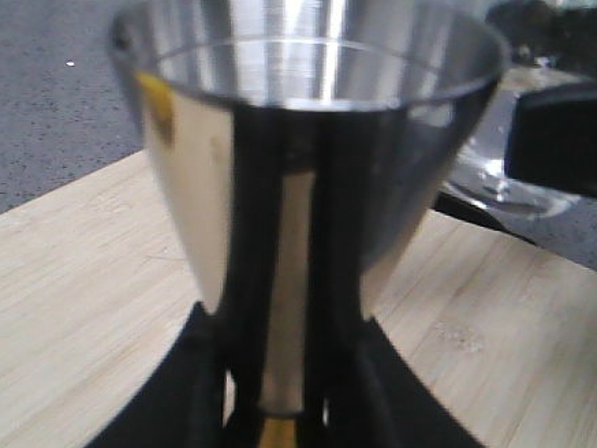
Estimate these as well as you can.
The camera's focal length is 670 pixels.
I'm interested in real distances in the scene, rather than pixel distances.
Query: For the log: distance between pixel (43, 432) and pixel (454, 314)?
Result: 157 millimeters.
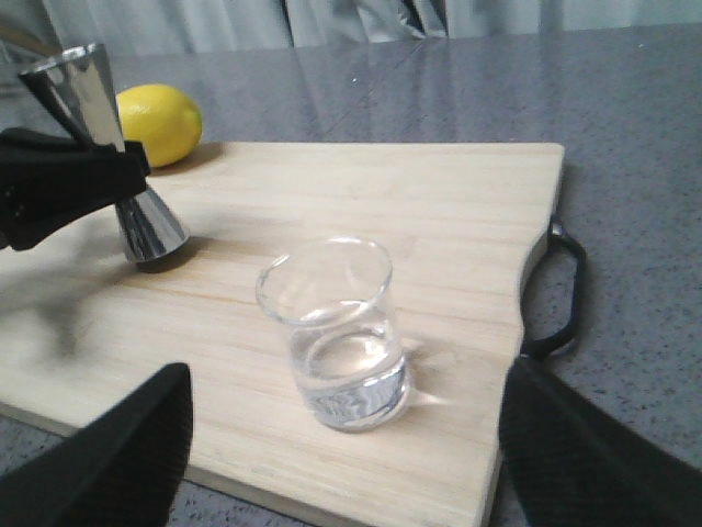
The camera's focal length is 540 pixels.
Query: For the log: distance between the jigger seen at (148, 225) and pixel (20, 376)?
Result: 100 millimeters.
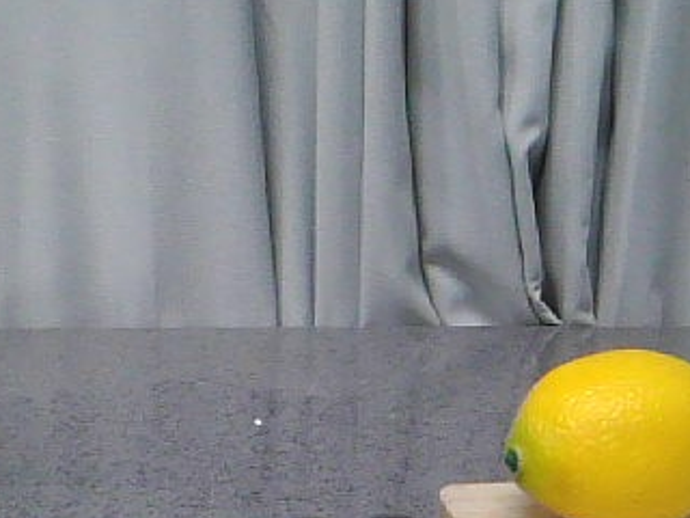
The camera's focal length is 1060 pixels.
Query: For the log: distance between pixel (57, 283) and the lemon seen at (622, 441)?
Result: 485 millimeters.
